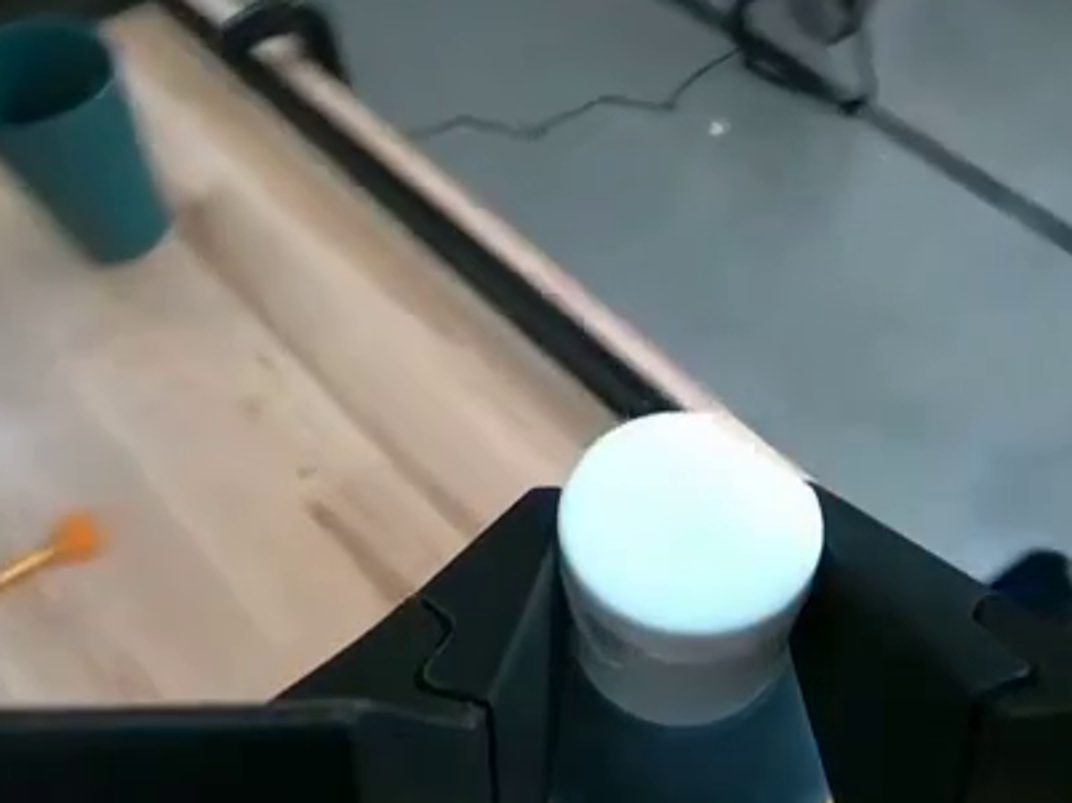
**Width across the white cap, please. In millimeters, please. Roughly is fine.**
24

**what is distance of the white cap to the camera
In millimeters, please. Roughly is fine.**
86

